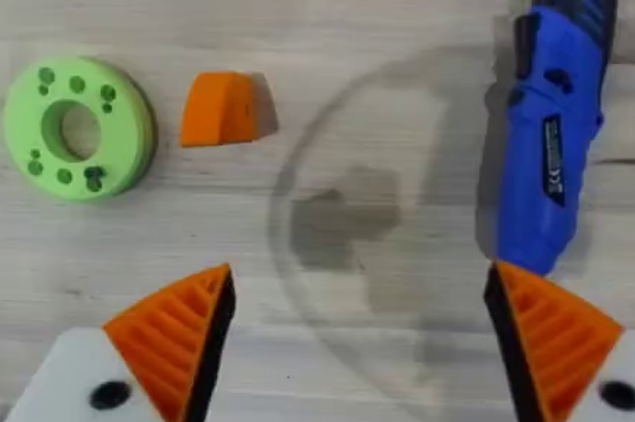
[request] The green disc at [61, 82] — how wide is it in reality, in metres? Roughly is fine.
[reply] ~0.09 m.
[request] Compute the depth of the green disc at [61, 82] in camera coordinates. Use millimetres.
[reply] ~322 mm.
